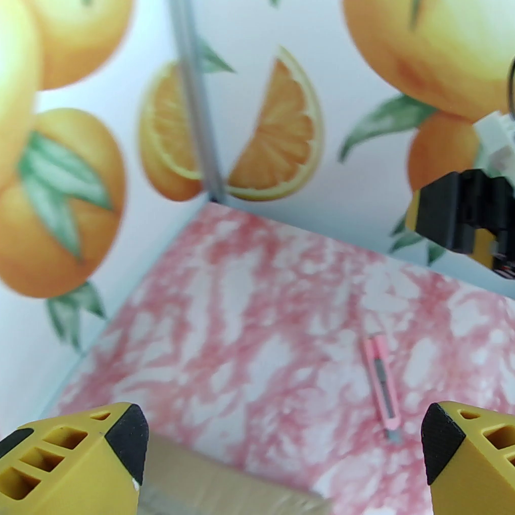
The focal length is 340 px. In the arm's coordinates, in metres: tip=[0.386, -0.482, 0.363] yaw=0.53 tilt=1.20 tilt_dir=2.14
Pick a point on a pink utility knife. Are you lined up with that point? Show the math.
Pink utility knife: pixel (375, 348)
Going straight down, the gripper lands at: (289, 483)
Offset right in the image ~ 0.132 m
Offset up in the image ~ 0.186 m
Image right, in the arm's axes = (cos(yaw), sin(yaw)) = (cos(0.53), sin(0.53)) = (0.863, 0.506)
Image up, in the arm's axes = (-sin(yaw), cos(yaw)) = (-0.506, 0.863)
Move = offset right * image right + offset up * image up = 0.132 * (0.863, 0.506) + 0.186 * (-0.506, 0.863) = (0.020, 0.227) m
Goal = tip + move = (0.386, -0.482) + (0.020, 0.227) = (0.406, -0.255) m
Length of the move = sqrt(0.020**2 + 0.227**2) = 0.228 m
Lined up (within 0.02 m)? 0.228 >= 0.02, so no
